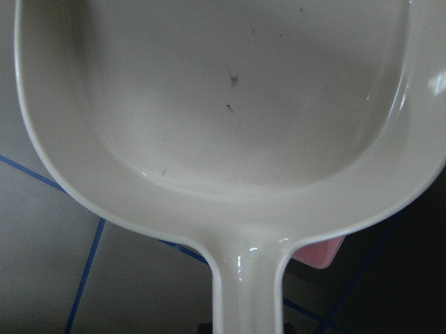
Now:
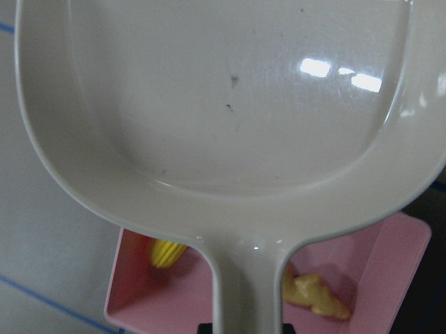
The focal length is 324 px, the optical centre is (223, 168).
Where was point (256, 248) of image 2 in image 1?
moved
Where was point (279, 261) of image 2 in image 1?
moved
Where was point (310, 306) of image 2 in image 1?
hidden
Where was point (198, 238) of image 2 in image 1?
moved
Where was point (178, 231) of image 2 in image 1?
moved
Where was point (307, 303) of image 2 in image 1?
hidden
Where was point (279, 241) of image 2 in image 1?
moved
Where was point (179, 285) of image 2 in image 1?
hidden
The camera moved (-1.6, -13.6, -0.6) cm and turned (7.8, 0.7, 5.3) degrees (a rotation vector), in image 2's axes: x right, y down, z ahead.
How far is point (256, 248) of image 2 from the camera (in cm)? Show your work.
In image 1: it moved, so can't triangulate
Estimated depth ~ 14.1 cm
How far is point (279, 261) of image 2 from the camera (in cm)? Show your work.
In image 1: it moved, so can't triangulate
Estimated depth ~ 13.6 cm
